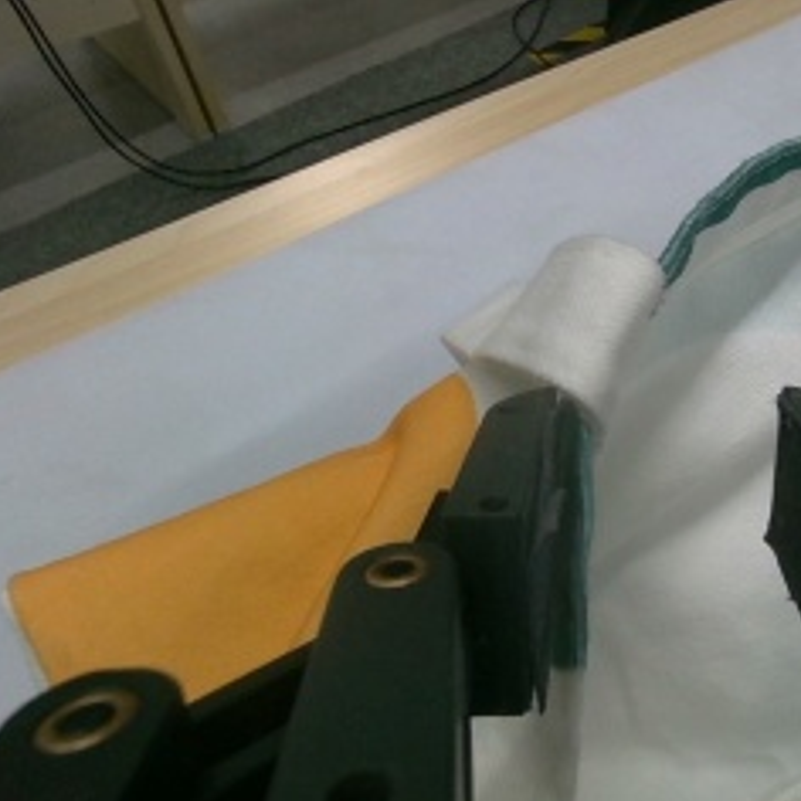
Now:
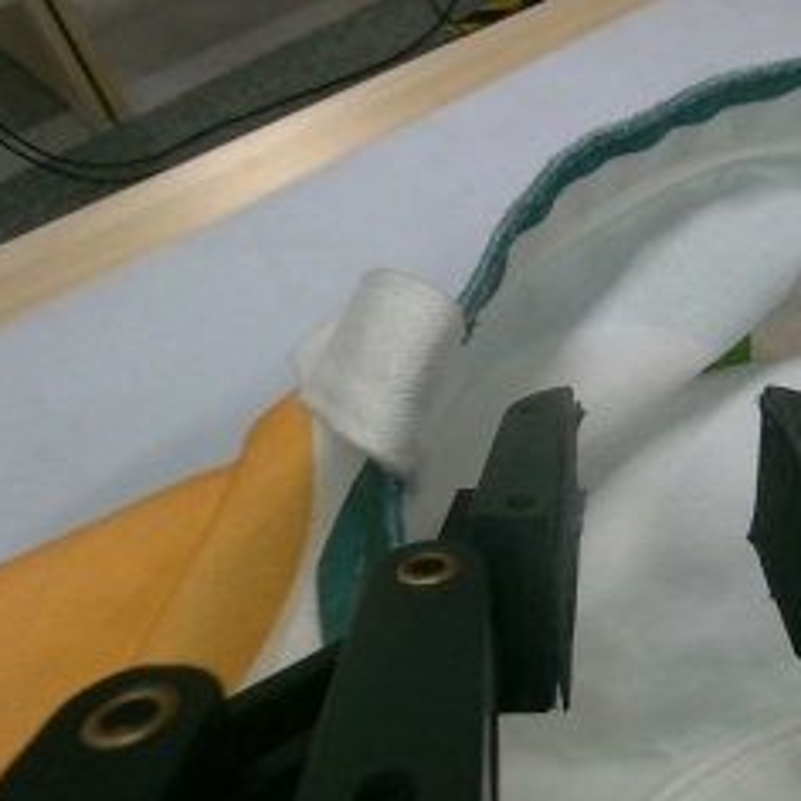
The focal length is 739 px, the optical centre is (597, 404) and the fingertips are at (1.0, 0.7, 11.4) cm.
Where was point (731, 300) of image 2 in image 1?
out of view
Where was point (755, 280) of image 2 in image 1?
out of view
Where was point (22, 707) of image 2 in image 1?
[194, 651]
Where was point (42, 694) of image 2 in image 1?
[213, 641]
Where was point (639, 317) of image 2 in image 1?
[798, 325]
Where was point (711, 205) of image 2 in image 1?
out of view
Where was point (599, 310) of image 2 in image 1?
[757, 315]
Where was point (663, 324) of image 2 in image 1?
out of view
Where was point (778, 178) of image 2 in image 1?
out of view
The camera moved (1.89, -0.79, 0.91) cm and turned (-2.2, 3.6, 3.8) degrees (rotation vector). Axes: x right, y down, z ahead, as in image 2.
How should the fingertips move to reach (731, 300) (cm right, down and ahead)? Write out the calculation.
Match in image 1: out of view, so can't triangulate
Depth by eye ≈ 18.2 cm
Right of the camera = (x − centre x) × depth ÷ focal length = (731 − 597) × 18.2 ÷ 739 = 3.3 cm
Down from the camera = (y − centre y) × depth ÷ focal length = (300 − 404) × 18.2 ÷ 739 = -2.6 cm
Offset = (right, down, depth) − fingertips = (3.3, -2.6, 18.2) − (1.0, 0.7, 11.4) = (2.3, -3.3, 6.8) cm
Would closing now pinch that exact spot? no
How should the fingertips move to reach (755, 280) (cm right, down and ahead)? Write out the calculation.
Match in image 1: out of view, so can't triangulate
Depth by eye ≈ 18.3 cm
Right of the camera = (x − centre x) × depth ÷ focal length = (755 − 597) × 18.3 ÷ 739 = 3.9 cm
Down from the camera = (y − centre y) × depth ÷ focal length = (280 − 404) × 18.3 ÷ 739 = -3.1 cm
Offset = (right, down, depth) − fingertips = (3.9, -3.1, 18.3) − (1.0, 0.7, 11.4) = (2.9, -3.8, 6.9) cm
Would closing now pinch that exact spot? no
